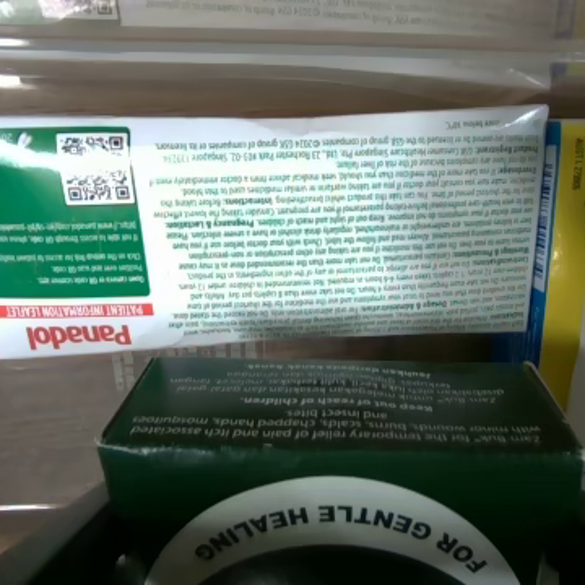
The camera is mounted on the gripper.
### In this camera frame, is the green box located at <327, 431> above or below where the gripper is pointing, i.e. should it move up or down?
up

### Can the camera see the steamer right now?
no

